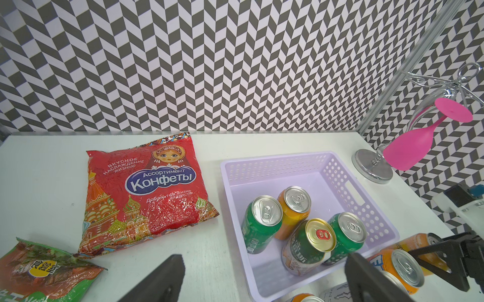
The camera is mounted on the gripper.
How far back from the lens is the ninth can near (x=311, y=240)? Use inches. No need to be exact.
11 in
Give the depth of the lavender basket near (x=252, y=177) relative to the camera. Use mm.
457 mm
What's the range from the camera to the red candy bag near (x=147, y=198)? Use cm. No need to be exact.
31 cm
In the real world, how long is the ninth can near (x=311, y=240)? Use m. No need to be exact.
0.12 m
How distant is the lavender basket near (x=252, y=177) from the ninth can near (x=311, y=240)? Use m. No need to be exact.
0.22 m
